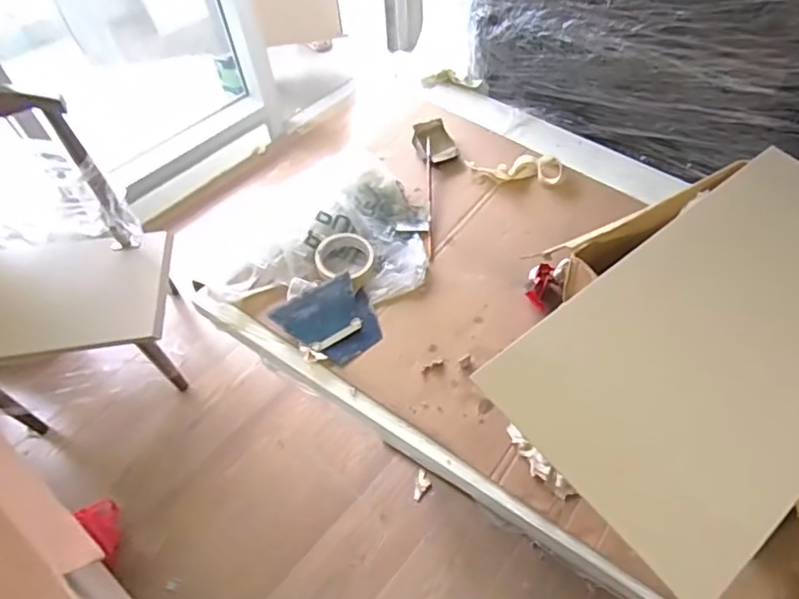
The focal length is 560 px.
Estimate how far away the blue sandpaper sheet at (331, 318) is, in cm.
87.9
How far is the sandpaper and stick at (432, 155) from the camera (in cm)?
105.2
